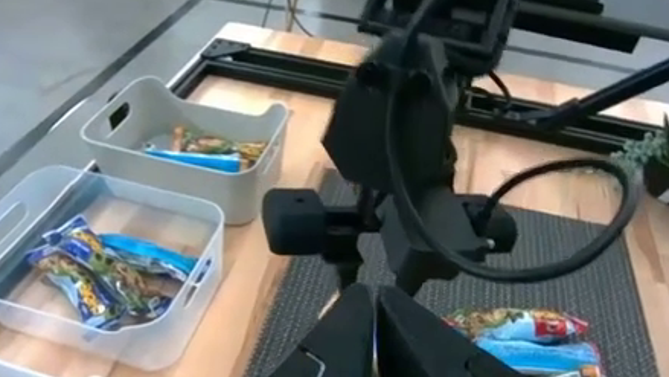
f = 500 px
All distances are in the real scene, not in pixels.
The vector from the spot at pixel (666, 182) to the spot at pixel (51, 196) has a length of sixty-eight centimetres.
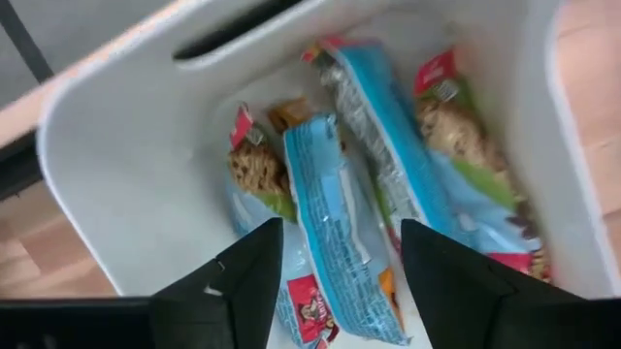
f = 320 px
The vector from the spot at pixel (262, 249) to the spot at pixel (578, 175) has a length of ten centimetres.
